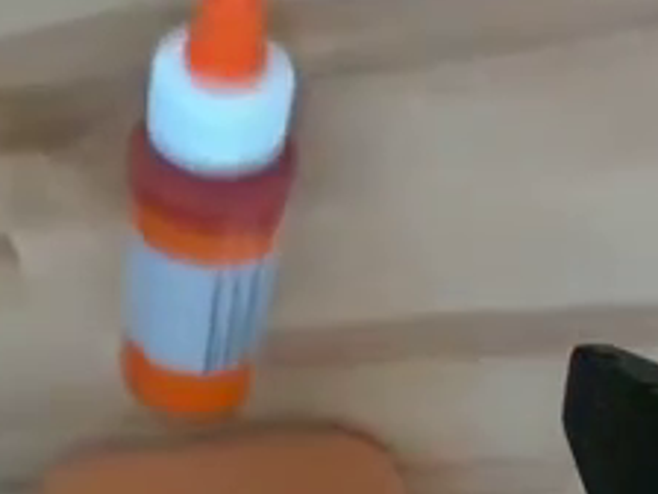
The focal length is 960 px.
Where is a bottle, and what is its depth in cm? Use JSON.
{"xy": [212, 154], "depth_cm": 18.0}
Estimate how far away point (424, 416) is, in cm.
28.7
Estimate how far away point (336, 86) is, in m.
0.205
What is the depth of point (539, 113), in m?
0.204
